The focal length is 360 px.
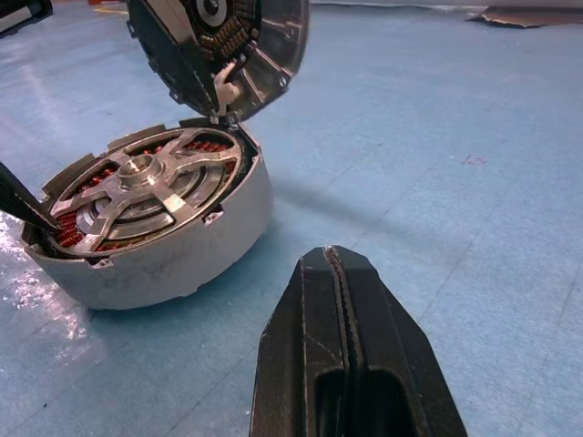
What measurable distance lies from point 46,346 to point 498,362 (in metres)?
0.158

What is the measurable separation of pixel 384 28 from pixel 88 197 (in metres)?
0.456

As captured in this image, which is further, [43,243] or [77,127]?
[77,127]

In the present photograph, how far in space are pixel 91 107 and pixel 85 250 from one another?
26.6 centimetres

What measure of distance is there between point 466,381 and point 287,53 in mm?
141

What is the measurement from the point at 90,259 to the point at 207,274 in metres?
0.040

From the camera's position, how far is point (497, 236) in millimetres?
155

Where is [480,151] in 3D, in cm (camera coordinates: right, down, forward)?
(11.4, -3.9, 21.2)

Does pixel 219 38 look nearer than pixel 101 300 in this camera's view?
No

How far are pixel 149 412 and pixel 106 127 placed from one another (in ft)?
0.832

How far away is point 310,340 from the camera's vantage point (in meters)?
0.063

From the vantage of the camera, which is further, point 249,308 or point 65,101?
point 65,101

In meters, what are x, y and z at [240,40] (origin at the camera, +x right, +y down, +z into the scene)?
(-0.021, -0.080, 0.162)

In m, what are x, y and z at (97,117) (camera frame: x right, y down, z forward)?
(-0.168, -0.089, 0.318)

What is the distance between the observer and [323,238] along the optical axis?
0.165 metres

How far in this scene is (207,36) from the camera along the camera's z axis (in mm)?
166

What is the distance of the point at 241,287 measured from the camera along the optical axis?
0.480 ft

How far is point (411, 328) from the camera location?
68 mm

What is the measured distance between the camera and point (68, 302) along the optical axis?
15.0cm

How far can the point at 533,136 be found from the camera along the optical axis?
22.2cm

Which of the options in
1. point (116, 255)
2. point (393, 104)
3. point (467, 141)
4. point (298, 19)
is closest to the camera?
point (116, 255)

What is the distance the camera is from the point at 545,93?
10.66 inches

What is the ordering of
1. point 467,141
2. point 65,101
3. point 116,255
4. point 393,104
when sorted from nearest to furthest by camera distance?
point 116,255 < point 467,141 < point 393,104 < point 65,101
